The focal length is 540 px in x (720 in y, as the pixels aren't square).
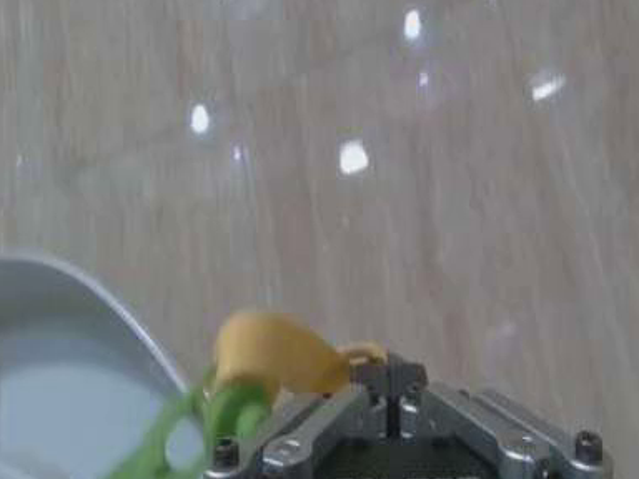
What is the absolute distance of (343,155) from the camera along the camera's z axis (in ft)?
1.91

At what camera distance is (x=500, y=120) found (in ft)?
1.75

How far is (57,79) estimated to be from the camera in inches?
28.04

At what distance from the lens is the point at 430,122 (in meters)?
0.56

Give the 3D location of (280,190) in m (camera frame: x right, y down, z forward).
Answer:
(-0.041, -0.042, 0.599)

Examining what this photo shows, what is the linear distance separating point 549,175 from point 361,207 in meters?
0.19

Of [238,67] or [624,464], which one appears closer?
[624,464]

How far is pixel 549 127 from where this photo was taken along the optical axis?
1.688ft

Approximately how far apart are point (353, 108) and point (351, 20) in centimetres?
8.2

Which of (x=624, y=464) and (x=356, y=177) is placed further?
(x=356, y=177)

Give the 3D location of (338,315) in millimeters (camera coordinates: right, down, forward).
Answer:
(22, 58, 555)

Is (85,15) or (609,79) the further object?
(85,15)

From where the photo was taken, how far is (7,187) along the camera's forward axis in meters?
0.71

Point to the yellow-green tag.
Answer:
(267, 355)

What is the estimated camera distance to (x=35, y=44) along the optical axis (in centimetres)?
73.2

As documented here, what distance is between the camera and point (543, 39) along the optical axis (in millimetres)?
532

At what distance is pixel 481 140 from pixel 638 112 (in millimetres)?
151

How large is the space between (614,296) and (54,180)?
64.6 centimetres
